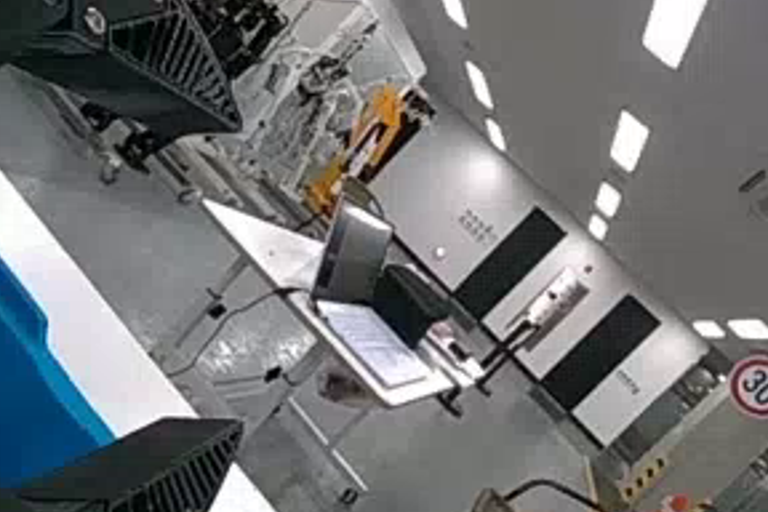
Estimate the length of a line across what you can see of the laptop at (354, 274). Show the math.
Real span ≈ 38.4 cm
Endpoints: (337, 207), (384, 385)
Span in pixels = √((384 - 337)² + (385 - 207)²) = 184 px
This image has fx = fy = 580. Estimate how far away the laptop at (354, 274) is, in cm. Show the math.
Distance from the camera = focal length × real span / span in pixels = 580 × 38.4 / 184 = 121.0 cm
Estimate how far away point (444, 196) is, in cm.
838.4
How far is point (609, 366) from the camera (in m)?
8.670
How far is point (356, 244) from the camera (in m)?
1.320
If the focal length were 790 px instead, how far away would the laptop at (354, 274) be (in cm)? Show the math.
Distance from the camera = focal length × real span / span in pixels = 790 × 38.4 / 184 = 164.9 cm
